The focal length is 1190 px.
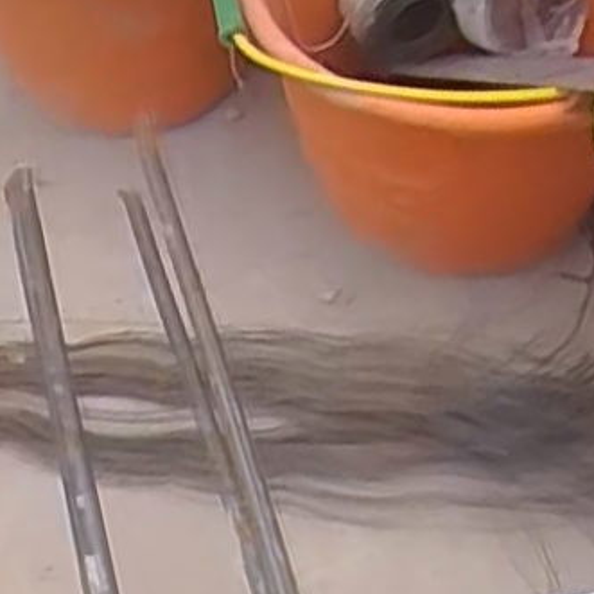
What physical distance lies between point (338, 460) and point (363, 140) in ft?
0.692

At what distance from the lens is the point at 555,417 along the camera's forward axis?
0.803 meters

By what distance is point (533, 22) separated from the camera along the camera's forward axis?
88.3 centimetres

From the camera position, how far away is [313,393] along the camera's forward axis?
814 millimetres

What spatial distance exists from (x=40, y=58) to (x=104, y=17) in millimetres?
93

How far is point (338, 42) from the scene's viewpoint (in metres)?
0.886

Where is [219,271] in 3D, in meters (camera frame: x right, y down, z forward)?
(-0.059, -0.019, 0.904)

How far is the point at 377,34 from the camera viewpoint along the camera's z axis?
888 mm

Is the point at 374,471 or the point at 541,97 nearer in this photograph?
the point at 541,97

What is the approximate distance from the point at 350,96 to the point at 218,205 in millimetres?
291

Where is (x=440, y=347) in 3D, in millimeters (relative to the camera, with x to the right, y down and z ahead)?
(99, 34, 841)

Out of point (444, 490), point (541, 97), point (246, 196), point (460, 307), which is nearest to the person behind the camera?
point (541, 97)

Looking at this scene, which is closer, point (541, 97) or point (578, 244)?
point (541, 97)

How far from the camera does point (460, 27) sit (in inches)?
34.81

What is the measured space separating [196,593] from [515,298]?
0.306 metres

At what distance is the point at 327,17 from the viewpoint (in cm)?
91.4

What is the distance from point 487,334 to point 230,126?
0.308 m

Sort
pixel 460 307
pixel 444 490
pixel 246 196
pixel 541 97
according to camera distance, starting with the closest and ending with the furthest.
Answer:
pixel 541 97 → pixel 444 490 → pixel 460 307 → pixel 246 196

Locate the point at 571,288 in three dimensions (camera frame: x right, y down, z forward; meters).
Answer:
(0.198, -0.007, 0.884)

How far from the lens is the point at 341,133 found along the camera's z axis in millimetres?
791

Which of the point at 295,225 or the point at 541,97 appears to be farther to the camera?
the point at 295,225

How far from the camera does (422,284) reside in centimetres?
87.7

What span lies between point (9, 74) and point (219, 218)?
0.213m
